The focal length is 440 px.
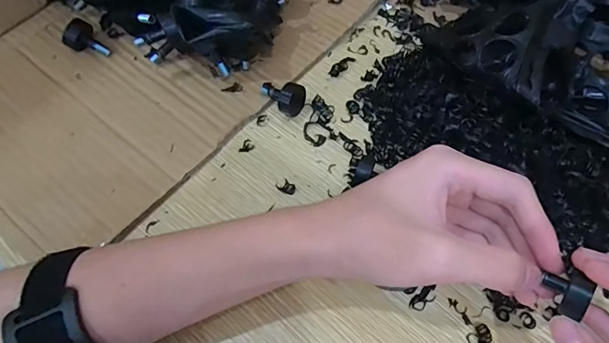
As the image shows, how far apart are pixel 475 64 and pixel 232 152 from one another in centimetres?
18.9

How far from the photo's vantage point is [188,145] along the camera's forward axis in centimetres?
32.9

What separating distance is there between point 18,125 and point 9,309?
0.179 meters

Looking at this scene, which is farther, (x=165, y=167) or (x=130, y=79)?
(x=130, y=79)

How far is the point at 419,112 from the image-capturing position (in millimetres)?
323

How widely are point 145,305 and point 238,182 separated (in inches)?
4.71

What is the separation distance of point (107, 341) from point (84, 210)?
0.116 m

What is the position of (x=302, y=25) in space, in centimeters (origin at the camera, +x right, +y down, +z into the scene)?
(-0.1, -13.0, 39.0)

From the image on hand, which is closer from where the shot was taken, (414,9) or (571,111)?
(571,111)

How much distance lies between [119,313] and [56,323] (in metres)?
0.028

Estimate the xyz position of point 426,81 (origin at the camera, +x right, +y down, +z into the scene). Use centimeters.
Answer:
(9.3, -6.9, 32.6)

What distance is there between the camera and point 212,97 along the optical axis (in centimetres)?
35.3

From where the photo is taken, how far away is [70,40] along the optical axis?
37.1 cm

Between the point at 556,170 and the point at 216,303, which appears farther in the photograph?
the point at 556,170

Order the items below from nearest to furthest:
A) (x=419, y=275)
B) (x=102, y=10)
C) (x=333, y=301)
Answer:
1. (x=419, y=275)
2. (x=333, y=301)
3. (x=102, y=10)

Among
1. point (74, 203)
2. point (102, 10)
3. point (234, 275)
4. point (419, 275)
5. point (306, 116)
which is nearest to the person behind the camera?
point (419, 275)

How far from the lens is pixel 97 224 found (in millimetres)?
301

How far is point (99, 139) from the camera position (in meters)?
0.339

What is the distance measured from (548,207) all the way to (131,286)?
0.842 ft

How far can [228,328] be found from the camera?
270mm

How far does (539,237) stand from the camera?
208 mm

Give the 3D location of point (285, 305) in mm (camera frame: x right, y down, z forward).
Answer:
(-11, 83, 274)

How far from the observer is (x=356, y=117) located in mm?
343
